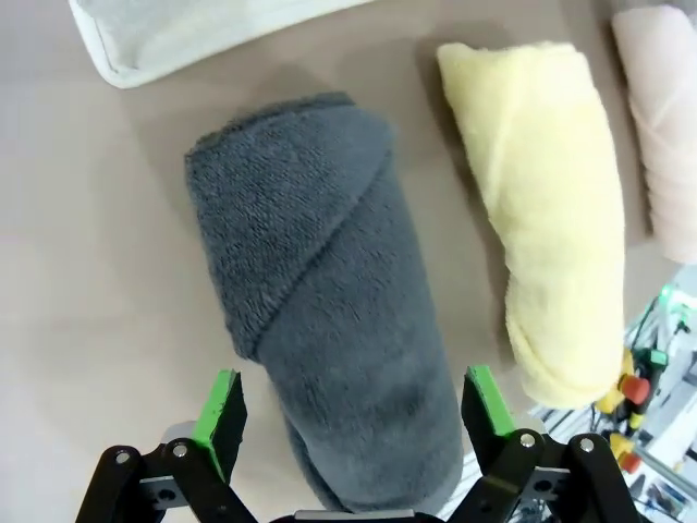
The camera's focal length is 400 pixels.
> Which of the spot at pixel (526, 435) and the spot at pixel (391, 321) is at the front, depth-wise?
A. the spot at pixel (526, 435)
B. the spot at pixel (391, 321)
A.
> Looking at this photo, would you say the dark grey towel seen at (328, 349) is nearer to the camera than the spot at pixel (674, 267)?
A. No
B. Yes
B.
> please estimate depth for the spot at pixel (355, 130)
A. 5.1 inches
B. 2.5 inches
A.
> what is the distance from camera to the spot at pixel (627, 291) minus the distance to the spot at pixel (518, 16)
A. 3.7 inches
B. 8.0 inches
A.
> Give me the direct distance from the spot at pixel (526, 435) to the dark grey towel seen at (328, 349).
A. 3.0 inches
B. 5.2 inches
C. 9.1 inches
A.
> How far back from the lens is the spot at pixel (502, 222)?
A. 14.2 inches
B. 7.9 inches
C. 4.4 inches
B.
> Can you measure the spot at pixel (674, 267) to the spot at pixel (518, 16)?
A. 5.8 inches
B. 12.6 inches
B.
